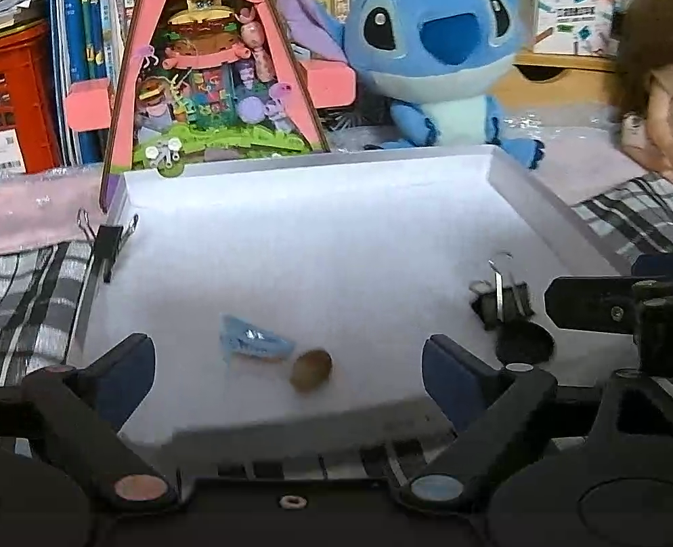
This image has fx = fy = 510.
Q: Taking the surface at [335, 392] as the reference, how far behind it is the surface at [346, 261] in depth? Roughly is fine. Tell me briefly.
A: By about 8 centimeters.
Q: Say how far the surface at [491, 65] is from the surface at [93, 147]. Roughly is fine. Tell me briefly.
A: My estimate is 36 centimeters.
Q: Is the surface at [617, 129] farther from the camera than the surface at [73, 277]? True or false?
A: true
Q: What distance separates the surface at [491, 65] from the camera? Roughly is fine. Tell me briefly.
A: About 36 centimeters from the camera.
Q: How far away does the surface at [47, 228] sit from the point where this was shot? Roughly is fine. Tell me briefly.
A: 33 centimeters from the camera.
